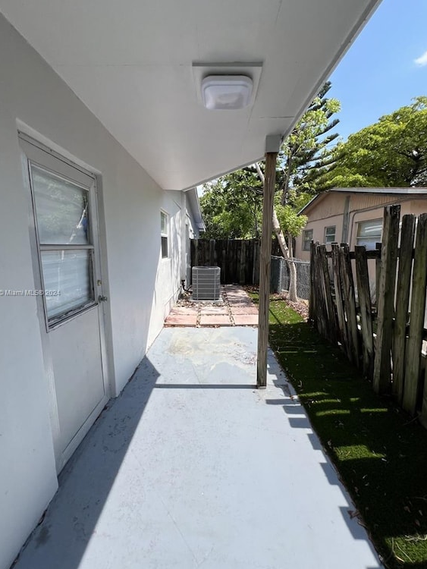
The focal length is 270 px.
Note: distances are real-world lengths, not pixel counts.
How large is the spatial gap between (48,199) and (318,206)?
10.4 meters

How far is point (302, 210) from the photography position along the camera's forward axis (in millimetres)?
11324

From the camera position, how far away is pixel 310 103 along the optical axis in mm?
2231

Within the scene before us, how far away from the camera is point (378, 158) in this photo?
1565 centimetres

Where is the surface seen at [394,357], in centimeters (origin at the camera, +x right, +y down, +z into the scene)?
(184, 75, 284)

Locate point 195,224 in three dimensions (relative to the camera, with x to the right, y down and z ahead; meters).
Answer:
(-0.94, -3.00, 13.81)

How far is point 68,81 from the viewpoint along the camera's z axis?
5.98 ft

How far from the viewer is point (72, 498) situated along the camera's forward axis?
1.73 m

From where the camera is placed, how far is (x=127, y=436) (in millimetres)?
2328

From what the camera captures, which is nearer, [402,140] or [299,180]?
[402,140]

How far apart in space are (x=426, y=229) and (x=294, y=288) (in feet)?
17.3

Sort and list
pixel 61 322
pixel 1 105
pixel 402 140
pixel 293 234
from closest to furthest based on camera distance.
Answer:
pixel 1 105 → pixel 61 322 → pixel 293 234 → pixel 402 140

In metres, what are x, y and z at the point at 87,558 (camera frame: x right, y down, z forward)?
(-0.67, 1.46, 1.38)

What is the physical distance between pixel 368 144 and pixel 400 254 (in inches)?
650

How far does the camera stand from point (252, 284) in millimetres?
10881

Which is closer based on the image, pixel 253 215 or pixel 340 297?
pixel 340 297

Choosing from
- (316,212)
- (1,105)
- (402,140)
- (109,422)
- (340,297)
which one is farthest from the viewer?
(402,140)

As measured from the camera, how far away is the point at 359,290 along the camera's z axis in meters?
3.33

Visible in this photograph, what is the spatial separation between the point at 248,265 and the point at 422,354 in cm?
876

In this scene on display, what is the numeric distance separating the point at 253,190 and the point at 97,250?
876cm

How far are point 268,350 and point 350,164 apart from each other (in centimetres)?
1630

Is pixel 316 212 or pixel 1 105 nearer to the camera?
pixel 1 105

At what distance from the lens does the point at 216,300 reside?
776 centimetres
